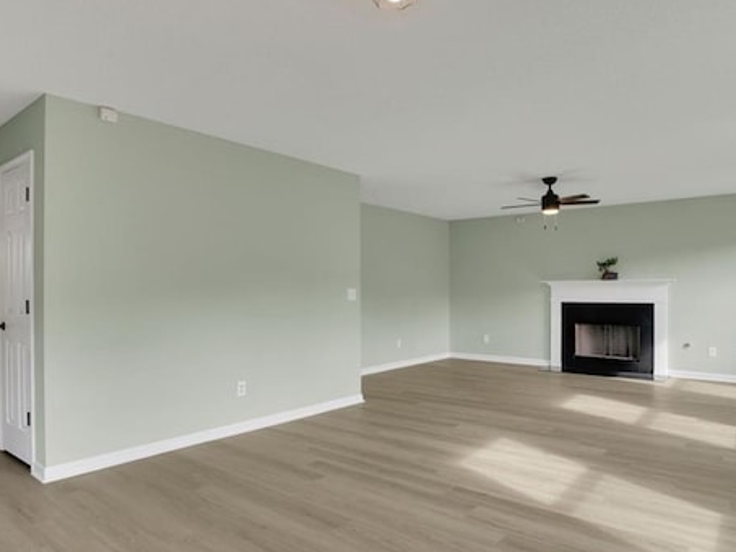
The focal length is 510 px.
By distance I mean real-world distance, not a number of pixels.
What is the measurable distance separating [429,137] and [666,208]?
4.91m

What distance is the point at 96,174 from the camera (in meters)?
3.59

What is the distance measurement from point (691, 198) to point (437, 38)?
6.24 metres

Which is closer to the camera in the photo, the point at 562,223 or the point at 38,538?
the point at 38,538

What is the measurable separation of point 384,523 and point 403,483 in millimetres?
600

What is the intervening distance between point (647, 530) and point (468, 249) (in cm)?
697

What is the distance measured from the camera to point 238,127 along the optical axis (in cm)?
407

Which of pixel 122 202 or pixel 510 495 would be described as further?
pixel 122 202

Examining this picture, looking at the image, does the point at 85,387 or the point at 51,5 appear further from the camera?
the point at 85,387

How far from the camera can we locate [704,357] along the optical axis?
280 inches

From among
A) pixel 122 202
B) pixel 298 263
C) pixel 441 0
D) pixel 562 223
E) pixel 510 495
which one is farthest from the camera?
pixel 562 223

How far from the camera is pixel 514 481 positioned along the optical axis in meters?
3.30

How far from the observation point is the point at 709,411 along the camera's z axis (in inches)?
206

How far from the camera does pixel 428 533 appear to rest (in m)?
2.58

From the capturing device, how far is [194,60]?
288 cm

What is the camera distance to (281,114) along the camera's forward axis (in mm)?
3770

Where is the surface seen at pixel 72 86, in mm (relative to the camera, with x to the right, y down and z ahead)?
(-1892, -1207, 3238)

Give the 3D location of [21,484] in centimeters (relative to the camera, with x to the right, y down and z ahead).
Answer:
(-224, 135, 320)

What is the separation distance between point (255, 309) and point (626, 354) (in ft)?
19.4

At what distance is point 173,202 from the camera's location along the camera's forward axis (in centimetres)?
403

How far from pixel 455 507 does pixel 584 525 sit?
68 centimetres

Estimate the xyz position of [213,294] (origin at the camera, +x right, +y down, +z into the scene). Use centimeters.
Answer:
(-132, 16, 430)

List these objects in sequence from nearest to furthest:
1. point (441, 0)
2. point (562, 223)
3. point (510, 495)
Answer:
1. point (441, 0)
2. point (510, 495)
3. point (562, 223)
